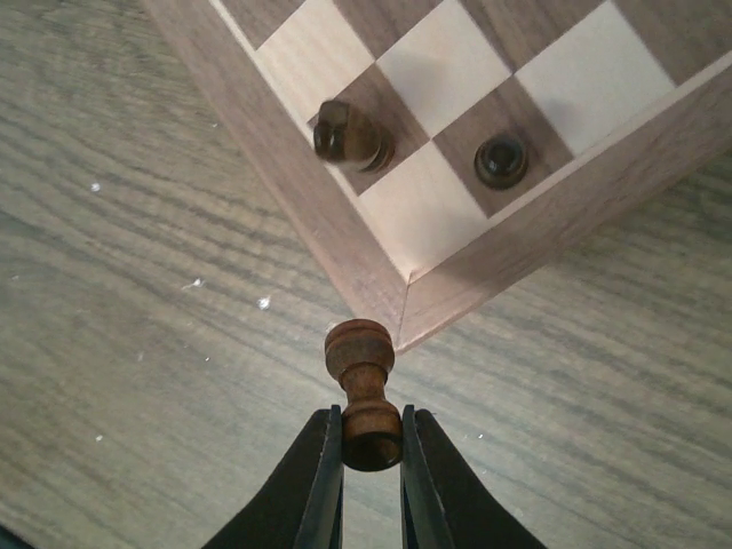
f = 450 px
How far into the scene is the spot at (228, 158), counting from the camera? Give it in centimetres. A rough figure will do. 19 cm
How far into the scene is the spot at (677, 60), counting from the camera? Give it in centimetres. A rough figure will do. 12 cm
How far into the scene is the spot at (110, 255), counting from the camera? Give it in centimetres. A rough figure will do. 21 cm
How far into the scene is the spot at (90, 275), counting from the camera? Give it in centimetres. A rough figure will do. 22 cm
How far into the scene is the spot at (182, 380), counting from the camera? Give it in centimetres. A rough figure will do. 21 cm
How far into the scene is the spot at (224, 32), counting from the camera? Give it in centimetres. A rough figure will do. 15 cm
